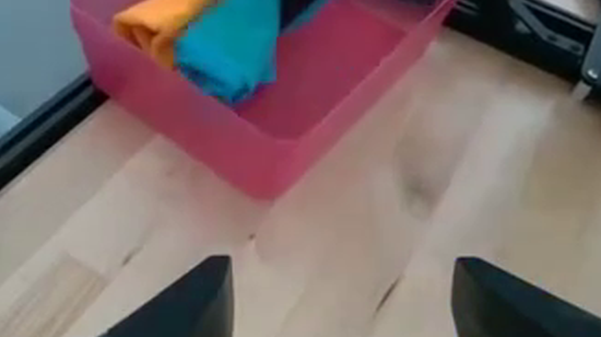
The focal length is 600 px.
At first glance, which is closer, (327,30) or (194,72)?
(194,72)

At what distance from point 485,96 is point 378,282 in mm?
220

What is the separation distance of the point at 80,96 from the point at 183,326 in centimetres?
36.5

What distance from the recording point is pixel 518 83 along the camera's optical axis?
1.736ft

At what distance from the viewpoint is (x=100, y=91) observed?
41.8 cm

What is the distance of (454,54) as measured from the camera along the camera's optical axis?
0.538 metres

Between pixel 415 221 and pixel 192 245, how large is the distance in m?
0.150

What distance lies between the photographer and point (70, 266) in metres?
0.330

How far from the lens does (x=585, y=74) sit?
50.8 cm

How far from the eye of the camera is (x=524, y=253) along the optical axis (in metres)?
0.405

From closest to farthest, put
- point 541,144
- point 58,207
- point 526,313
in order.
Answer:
point 526,313, point 58,207, point 541,144

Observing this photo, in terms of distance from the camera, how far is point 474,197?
0.429m

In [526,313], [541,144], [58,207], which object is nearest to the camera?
[526,313]

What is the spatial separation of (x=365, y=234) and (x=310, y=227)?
3.7cm

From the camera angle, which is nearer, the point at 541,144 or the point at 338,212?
the point at 338,212

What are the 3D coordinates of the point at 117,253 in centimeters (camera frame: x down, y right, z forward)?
(4.9, -10.7, 34.1)

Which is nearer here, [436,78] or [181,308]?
[181,308]

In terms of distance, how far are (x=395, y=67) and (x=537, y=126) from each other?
0.138 metres

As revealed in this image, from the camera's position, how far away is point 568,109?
520 millimetres

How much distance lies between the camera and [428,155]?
0.447 m

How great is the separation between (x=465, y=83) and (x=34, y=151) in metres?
0.345

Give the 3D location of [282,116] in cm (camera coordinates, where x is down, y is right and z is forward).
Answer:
(-3.8, -1.3, 44.1)

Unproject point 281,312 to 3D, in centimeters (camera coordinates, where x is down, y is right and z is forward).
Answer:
(8.2, -1.1, 33.8)
